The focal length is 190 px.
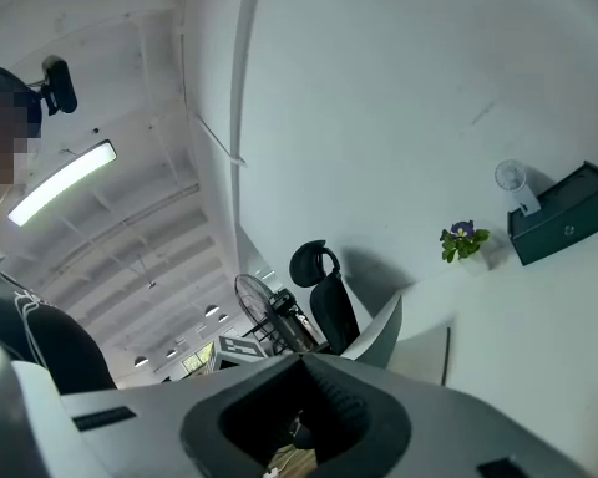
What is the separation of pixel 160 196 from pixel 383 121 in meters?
2.965

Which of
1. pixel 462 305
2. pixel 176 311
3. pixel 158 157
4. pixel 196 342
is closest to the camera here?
pixel 462 305

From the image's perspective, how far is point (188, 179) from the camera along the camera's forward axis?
256.3 cm

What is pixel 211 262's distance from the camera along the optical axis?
173.08 inches

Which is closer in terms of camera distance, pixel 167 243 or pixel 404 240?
pixel 404 240

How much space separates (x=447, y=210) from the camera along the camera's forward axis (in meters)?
0.449

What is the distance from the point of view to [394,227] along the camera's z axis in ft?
2.063

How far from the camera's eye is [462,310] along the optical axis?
0.997 ft

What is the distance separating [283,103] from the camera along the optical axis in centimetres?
75.8

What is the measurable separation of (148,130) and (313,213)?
85.27 inches

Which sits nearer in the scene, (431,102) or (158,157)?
(431,102)

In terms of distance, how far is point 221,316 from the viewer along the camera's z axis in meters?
5.536

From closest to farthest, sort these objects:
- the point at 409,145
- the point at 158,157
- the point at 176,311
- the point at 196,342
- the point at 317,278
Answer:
the point at 409,145, the point at 317,278, the point at 158,157, the point at 176,311, the point at 196,342

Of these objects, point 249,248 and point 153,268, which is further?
point 153,268

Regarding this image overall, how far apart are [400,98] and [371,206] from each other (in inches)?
14.38

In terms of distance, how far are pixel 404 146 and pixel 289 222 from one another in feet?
2.778

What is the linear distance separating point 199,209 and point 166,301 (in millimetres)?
2633

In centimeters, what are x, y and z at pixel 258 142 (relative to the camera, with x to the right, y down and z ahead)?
(-24.2, -58.0, 106.1)

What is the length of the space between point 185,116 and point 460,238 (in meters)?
2.510

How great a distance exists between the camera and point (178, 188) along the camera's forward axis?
254.1cm

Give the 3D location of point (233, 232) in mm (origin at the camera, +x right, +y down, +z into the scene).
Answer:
(-850, -95, 2383)

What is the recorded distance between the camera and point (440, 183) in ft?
1.433

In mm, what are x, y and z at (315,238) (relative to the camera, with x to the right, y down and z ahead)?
(96, -4, 1071)
